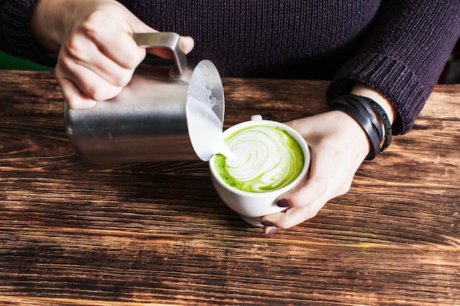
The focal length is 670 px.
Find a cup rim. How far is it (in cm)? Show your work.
Location: (270, 124)
Opposite edges: (210, 170), (308, 148)
Size in the image = √((308 − 210)² + (170 − 148)²) = 100 px
True size ≈ 9.5 cm
Distance from the camera = focal length × true size ÷ size in the image = 670 × 9.5 ÷ 100 = 63.6 cm
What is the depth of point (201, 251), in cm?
62.5
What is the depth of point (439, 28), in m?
0.751
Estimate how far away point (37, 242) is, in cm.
64.3
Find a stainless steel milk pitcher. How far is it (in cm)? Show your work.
Location: (154, 111)
Opposite edges: (75, 147), (220, 84)
Size in the image = √((220 − 75)² + (147 − 84)²) = 158 px
True size ≈ 13.6 cm
Distance from the camera = focal length × true size ÷ size in the image = 670 × 13.6 ÷ 158 = 57.7 cm
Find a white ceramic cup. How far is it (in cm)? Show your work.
Location: (256, 199)
Opposite edges: (239, 213), (286, 125)
Size in the image = √((286 − 239)² + (213 − 125)²) = 100 px
True size ≈ 8.9 cm
Distance from the camera = focal length × true size ÷ size in the image = 670 × 8.9 ÷ 100 = 59.6 cm
